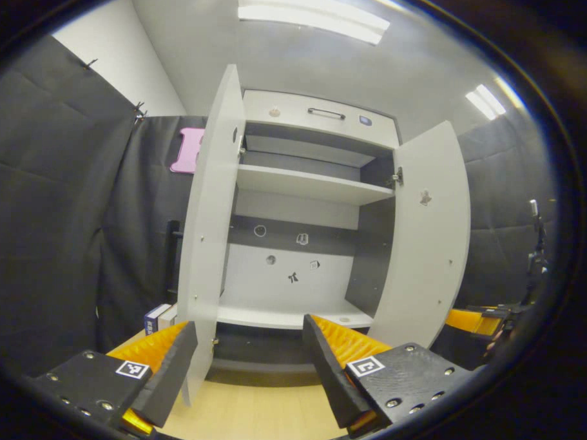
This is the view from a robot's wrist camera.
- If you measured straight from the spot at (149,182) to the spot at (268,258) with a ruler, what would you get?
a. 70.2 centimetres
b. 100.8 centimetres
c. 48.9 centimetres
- a
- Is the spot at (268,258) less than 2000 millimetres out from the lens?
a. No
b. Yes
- b
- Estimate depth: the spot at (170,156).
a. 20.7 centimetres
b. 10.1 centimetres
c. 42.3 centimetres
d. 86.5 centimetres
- d
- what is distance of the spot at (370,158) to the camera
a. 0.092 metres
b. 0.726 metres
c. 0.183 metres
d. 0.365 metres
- b
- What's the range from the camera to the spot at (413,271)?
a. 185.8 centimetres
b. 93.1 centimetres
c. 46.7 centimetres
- c
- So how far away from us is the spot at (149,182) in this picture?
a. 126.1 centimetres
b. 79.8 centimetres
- b
